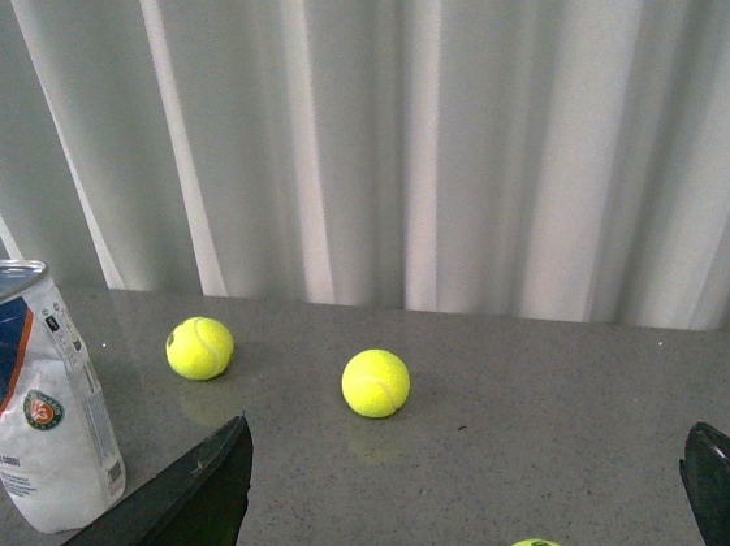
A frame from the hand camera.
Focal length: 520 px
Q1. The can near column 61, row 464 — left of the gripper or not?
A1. yes

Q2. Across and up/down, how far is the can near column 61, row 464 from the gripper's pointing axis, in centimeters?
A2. left 25.7 cm, down 19.9 cm

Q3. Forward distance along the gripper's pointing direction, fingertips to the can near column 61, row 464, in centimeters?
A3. 18.3 cm

